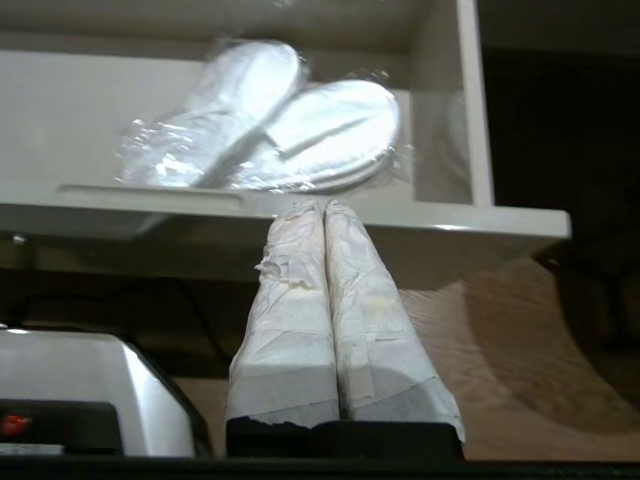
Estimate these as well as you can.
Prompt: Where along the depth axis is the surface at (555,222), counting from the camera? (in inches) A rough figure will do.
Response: 12 in

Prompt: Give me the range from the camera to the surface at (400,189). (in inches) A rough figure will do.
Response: 21 in

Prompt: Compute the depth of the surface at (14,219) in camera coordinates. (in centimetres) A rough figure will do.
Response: 30 cm

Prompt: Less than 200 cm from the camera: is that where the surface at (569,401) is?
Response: yes

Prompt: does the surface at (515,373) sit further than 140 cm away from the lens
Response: no

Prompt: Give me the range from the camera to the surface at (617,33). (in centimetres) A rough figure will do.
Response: 89 cm

